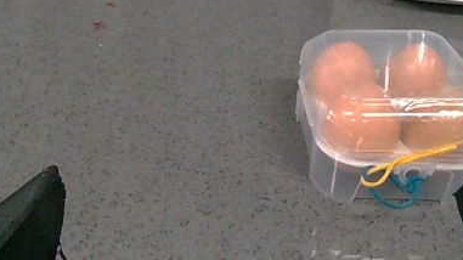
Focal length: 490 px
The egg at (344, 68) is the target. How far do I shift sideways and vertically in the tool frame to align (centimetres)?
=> 6.7 cm to the right, 6.9 cm down.
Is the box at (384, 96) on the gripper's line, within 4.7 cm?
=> No.
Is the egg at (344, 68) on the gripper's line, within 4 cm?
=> No.
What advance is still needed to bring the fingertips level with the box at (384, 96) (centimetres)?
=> 13.8 cm.
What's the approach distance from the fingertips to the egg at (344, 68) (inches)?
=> 7.1 in.
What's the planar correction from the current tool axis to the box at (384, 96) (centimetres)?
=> 7.8 cm to the right, 6.3 cm down.
